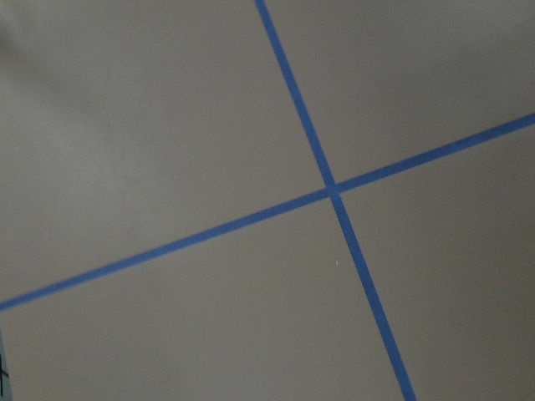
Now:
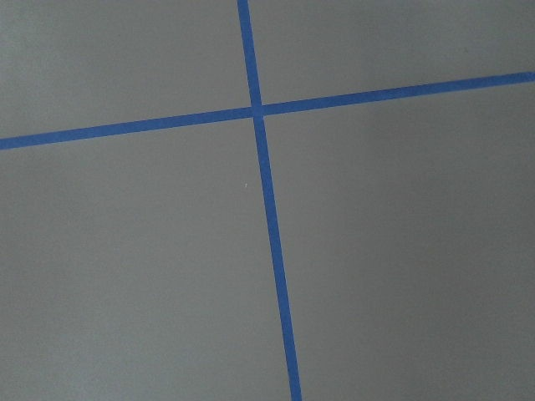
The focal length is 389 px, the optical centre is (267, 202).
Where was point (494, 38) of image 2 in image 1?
out of view
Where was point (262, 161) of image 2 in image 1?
[348, 236]
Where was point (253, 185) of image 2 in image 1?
[344, 260]
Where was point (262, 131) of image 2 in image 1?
[341, 208]
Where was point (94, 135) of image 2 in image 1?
[193, 243]
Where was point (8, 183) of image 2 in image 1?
[129, 298]
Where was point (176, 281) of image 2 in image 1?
[287, 370]
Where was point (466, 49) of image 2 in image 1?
[532, 82]
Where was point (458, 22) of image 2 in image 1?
[515, 59]
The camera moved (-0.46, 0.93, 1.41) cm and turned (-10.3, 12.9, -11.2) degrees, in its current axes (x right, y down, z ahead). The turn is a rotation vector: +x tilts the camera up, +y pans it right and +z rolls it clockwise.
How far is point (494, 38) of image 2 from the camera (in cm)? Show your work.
Match in image 1: out of view, so can't triangulate
Depth: about 36.7 cm
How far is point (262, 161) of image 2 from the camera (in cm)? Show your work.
Match in image 1: (348, 236)
Lens distortion: small
Corrected for the turn = (348, 236) rotated by (10.3, -12.9, 11.2) degrees = (258, 172)
Disparity in y = 172 - 161 = 11 px
Pixels from centre = 172 - 202 = -30 px
Depth = (focal length * move down - pixels from centre * move ahead) / disparity = (389 * 0.93 - (-30) * 1.41) / 11 = (361.77 - (-42.3)) / 11 = 404.07 / 11 = 36.7 cm
